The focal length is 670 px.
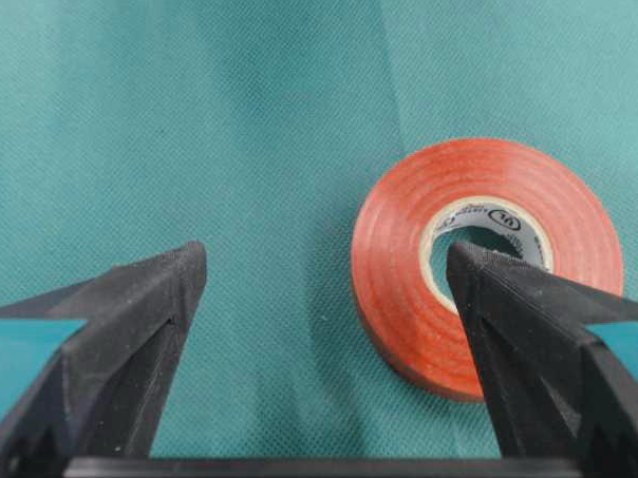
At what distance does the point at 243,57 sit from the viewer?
8.90 inches

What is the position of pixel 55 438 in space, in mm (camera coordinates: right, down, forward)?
(-37, 28, 93)

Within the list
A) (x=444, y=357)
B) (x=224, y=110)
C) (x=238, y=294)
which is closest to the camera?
(x=444, y=357)

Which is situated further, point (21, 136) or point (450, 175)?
point (21, 136)

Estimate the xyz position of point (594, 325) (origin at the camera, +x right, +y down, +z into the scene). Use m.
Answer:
(0.041, 0.013, 0.102)

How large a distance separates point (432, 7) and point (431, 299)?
110 mm

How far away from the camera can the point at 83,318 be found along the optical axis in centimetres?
10.8

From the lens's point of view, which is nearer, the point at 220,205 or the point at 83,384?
the point at 83,384

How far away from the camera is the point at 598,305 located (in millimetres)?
111

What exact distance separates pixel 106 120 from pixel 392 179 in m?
0.10

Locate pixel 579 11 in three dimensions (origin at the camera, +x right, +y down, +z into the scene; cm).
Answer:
(8.9, -7.8, 23.0)

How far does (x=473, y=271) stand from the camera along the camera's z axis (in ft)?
0.45

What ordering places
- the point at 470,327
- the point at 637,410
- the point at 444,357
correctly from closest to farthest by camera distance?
the point at 637,410
the point at 470,327
the point at 444,357

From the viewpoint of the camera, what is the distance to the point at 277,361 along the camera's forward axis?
0.19 m

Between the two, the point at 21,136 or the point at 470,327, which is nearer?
the point at 470,327

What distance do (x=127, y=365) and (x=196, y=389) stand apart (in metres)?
0.06

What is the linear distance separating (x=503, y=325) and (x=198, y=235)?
11.0 centimetres

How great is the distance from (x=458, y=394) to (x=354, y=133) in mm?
88

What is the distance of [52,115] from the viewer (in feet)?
0.72

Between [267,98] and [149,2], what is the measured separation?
5.8 centimetres

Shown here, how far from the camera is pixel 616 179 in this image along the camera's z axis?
0.685 feet

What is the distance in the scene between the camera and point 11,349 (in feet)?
0.31

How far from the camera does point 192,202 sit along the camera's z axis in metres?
0.21
